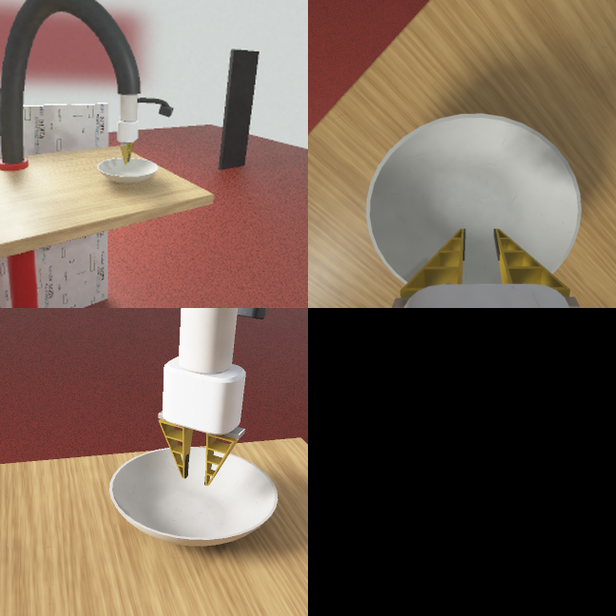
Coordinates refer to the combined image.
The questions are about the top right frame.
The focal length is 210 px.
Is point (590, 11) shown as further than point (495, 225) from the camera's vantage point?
No

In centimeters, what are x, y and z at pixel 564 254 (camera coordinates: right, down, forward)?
(9.0, 8.9, 18.3)

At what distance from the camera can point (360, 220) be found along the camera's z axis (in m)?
0.224

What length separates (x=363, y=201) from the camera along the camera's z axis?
0.716 feet

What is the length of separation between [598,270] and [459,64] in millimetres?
264

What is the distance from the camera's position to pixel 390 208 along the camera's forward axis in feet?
0.638

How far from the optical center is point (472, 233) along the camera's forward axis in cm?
21.9

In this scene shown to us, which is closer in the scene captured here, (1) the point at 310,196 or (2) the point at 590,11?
(2) the point at 590,11

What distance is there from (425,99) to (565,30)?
0.131m

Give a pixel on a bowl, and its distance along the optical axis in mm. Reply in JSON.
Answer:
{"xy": [472, 195], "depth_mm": 208}

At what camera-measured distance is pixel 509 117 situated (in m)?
0.191

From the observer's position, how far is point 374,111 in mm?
195

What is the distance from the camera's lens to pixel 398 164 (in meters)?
0.181

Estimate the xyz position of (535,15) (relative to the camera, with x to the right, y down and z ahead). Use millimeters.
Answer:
(60, -113, 170)

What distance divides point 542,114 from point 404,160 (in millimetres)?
128

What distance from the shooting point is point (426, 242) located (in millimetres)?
215

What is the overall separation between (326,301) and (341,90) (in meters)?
1.024
